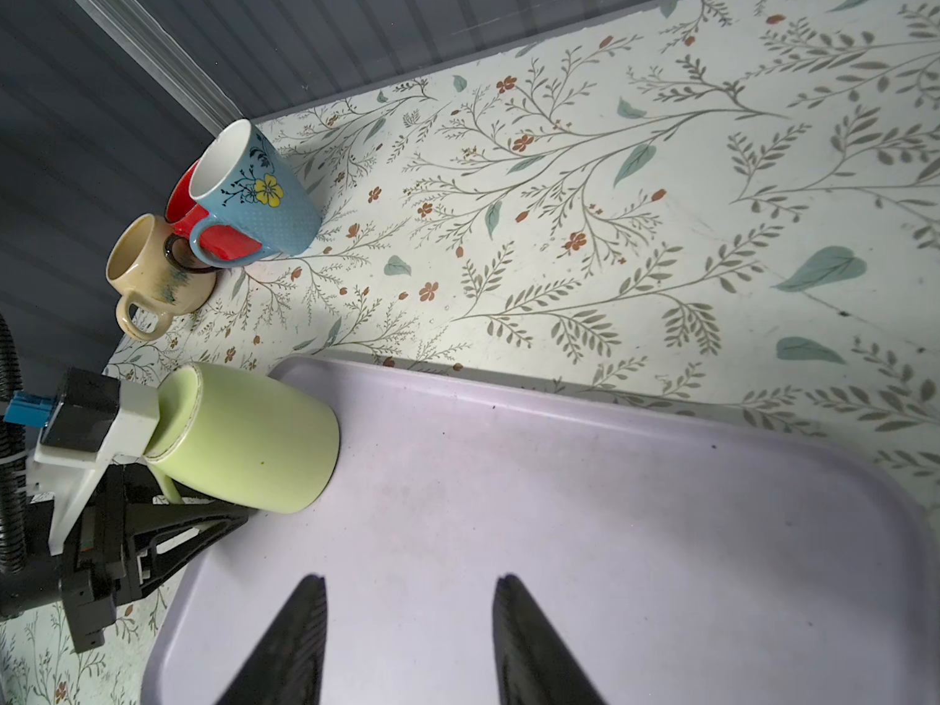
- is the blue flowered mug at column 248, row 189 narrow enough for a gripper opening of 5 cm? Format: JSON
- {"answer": false}
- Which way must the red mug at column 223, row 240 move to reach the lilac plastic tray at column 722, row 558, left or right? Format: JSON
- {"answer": "right"}
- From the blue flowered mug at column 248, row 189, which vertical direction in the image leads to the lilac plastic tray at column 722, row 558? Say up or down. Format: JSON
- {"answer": "down"}
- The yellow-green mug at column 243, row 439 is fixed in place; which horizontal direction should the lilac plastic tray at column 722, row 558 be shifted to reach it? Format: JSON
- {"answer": "left"}
